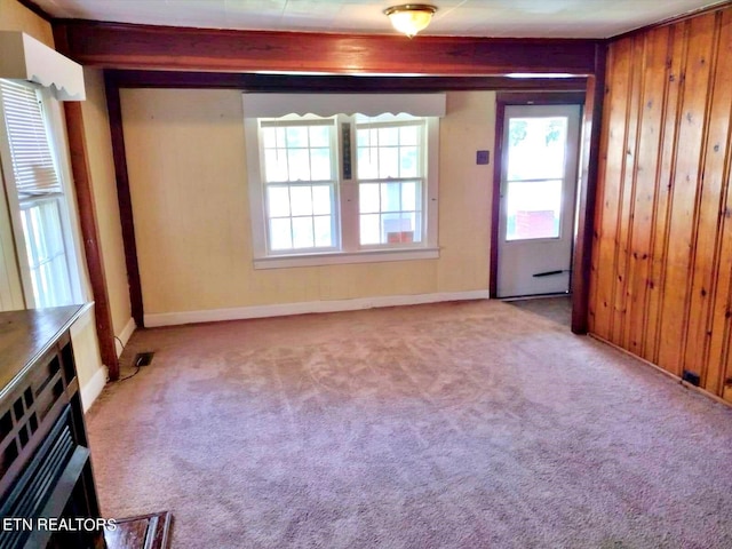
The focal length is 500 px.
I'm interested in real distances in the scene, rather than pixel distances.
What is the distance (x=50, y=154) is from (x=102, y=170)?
103 centimetres

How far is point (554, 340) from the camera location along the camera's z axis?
13.0 ft

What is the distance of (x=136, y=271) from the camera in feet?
14.5

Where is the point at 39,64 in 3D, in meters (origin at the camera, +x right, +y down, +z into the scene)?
(-1.33, -0.86, 2.06)

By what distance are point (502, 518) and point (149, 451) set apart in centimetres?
173

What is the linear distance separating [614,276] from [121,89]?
4.15 metres

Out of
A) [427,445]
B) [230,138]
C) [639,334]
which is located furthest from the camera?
[230,138]

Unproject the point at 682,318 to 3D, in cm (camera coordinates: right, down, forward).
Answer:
(199, 28, 318)

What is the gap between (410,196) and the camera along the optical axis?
486 cm

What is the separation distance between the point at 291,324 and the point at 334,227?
1.00 meters

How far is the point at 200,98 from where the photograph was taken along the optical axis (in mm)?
4262

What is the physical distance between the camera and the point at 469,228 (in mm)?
5012

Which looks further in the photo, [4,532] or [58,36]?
[58,36]

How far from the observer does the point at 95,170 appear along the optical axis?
11.7 ft

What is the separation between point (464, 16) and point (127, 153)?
293 centimetres

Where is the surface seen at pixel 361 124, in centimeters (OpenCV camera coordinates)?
(-4, -136, 456)

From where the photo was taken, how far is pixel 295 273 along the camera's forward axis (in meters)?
4.73

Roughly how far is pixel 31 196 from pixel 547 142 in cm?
434

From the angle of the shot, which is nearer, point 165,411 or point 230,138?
point 165,411

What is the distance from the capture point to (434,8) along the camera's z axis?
2686 mm

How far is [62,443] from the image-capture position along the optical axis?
1547mm

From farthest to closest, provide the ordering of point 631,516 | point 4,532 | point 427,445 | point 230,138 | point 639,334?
point 230,138 > point 639,334 > point 427,445 > point 631,516 > point 4,532
